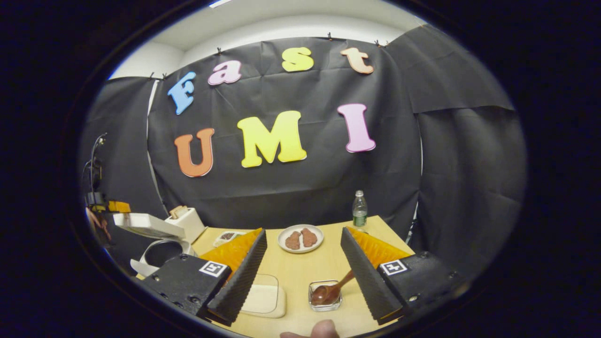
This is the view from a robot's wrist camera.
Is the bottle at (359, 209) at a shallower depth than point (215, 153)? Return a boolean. True
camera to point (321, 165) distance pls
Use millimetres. 795 mm.
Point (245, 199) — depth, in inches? 31.6 in.
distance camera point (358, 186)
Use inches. 31.7 in.
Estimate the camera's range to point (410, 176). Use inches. 30.9 in.
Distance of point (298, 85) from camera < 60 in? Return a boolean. True
